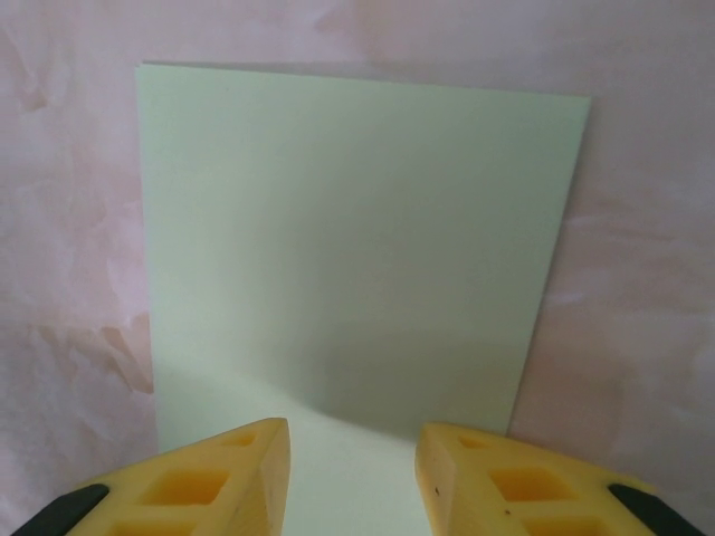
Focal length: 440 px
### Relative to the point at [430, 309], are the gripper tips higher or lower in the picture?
lower

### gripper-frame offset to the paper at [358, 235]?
left 0.1 centimetres, up 4.2 centimetres and forward 1.2 centimetres

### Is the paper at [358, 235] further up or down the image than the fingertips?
up

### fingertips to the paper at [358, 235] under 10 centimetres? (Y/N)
Y

